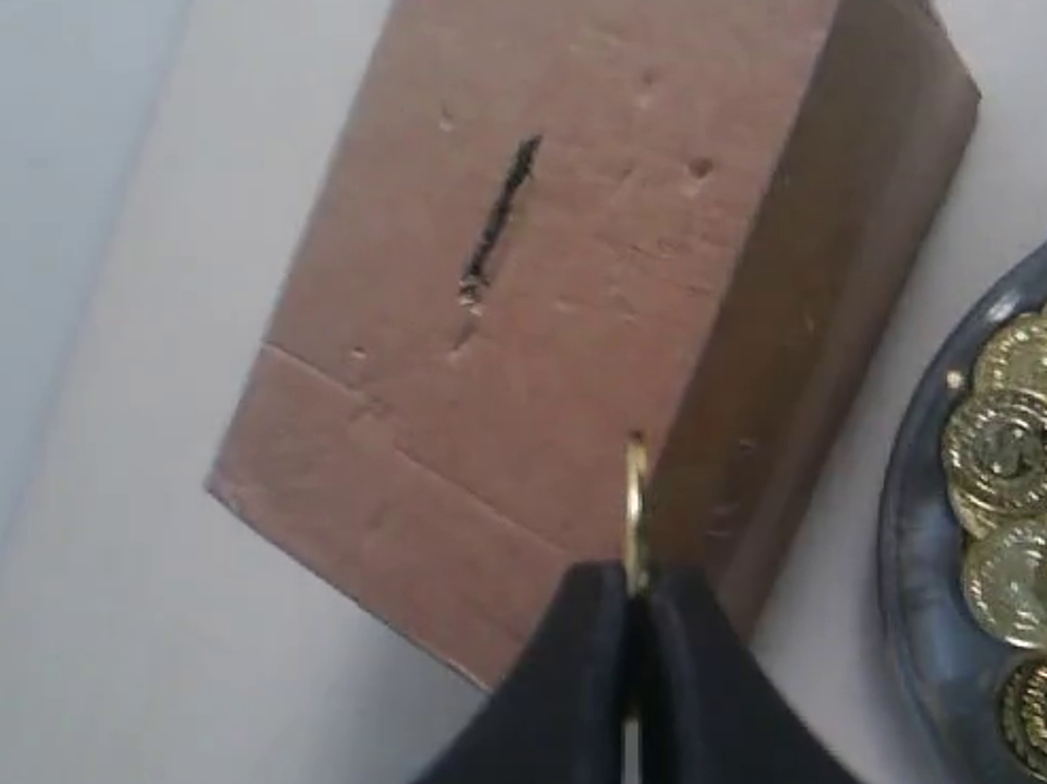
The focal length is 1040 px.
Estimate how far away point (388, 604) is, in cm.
26.0
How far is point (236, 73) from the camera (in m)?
0.507
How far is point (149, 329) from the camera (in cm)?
50.8
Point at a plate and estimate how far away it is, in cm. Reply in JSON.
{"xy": [950, 664], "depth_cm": 28.1}
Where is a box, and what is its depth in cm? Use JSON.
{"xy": [649, 153], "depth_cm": 24.1}
